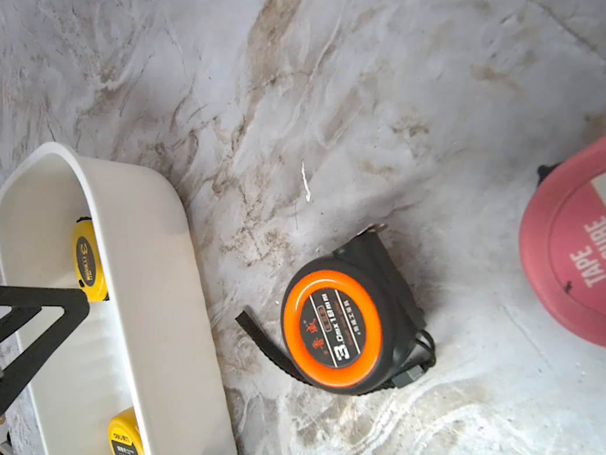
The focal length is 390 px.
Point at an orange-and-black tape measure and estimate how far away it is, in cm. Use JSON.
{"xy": [357, 341], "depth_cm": 15.1}
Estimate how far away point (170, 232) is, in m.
0.233
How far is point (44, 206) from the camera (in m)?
0.292
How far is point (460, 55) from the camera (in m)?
0.146
